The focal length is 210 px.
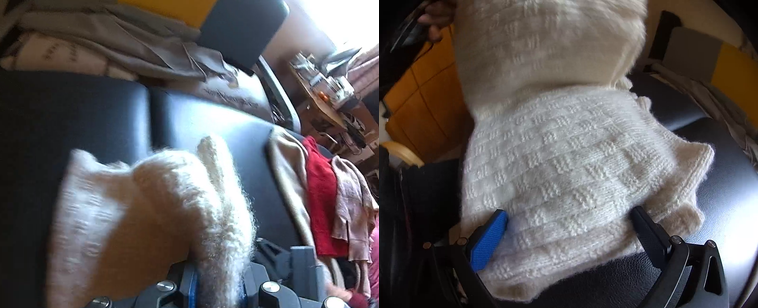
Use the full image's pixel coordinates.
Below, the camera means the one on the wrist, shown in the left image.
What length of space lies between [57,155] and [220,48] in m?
0.876

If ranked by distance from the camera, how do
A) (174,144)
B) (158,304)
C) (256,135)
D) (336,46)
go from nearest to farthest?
1. (158,304)
2. (174,144)
3. (256,135)
4. (336,46)

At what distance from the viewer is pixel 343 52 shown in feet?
3.998

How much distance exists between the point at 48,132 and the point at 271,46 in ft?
4.618

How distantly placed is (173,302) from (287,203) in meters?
0.458

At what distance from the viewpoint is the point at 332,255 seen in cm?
40.0

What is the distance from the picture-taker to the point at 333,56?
1.271 m

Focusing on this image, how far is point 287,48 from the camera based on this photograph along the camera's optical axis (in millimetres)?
1254

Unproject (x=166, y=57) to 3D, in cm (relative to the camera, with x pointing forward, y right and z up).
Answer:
(69.2, -9.0, 34.6)

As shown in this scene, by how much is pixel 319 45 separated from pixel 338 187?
1.360m

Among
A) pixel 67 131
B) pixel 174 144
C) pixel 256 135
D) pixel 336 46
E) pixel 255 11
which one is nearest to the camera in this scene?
pixel 67 131

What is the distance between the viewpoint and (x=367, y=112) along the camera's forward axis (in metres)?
1.657

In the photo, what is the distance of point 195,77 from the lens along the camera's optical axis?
71.5cm

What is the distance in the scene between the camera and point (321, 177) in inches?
19.08

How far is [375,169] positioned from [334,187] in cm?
278.0

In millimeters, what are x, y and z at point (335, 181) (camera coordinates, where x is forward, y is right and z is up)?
(472, 397, -64)

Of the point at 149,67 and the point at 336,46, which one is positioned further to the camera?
the point at 336,46

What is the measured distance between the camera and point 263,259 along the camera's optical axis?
271 mm

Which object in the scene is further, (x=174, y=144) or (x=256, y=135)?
(x=256, y=135)

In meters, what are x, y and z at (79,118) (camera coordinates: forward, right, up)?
(0.340, -0.199, 0.070)

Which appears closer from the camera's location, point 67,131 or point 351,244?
point 67,131

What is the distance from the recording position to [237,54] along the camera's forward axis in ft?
3.159

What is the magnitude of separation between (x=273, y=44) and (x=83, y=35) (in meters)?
1.181
